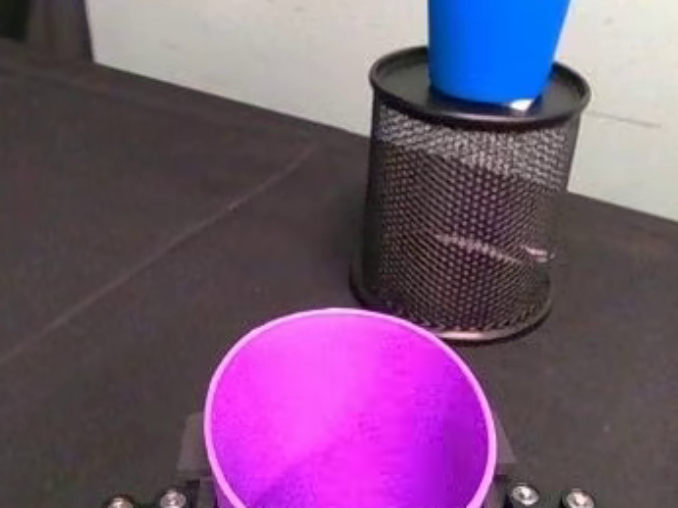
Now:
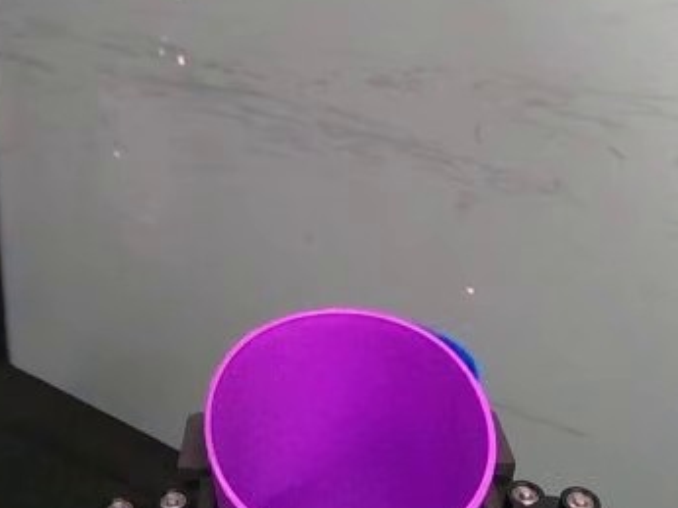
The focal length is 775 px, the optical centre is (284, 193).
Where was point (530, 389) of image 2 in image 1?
[605, 89]
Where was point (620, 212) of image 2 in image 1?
out of view
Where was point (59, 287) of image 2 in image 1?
[145, 62]
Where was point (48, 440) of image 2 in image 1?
[183, 114]
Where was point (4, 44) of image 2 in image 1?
out of view
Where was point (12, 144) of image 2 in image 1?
out of view
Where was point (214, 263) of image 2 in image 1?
[296, 13]
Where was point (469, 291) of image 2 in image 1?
hidden
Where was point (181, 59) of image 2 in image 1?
out of view
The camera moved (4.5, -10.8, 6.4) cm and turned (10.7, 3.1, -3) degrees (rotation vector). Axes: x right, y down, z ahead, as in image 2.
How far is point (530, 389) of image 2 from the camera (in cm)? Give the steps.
In image 1: (605, 89)
Lens distortion: small
With the camera's turn undone = (605, 89) rotated by (-10.7, -3.1, 3) degrees = (556, 250)
Parallax in y = 250 - 389 = -139 px
Pixels from centre = 250 - 193 = 57 px
Depth = (focal length * move down - pixels from centre * move ahead) / parallax = (775 * (-10.8) - 57 * 6.4) / (-139) = (-8370 - 364.8) / (-139) = -8734.8 / (-139) = 62.8 cm
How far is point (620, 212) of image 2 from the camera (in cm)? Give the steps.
In image 1: out of view, so can't triangulate
Depth ≈ 55.6 cm
